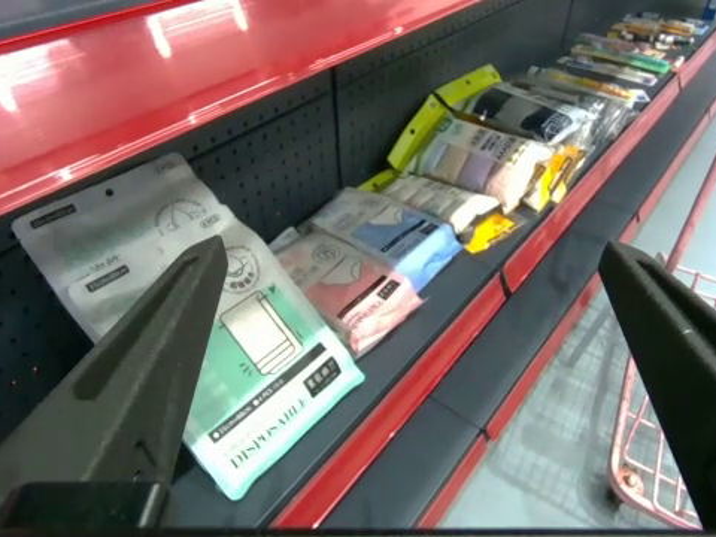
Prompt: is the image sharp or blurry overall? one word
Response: Blurry

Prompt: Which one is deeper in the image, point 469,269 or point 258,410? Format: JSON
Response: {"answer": "point 469,269"}

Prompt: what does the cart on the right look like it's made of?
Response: Pink-coated metal wire

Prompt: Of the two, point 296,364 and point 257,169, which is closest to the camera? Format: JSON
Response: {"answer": "point 296,364"}

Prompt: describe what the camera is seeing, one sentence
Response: A gripper's two dark fingers frame a store shelf with red edging, holding a row of packaged goods in plastic pouches, with part of a pink wire cart on the pale floor at right.

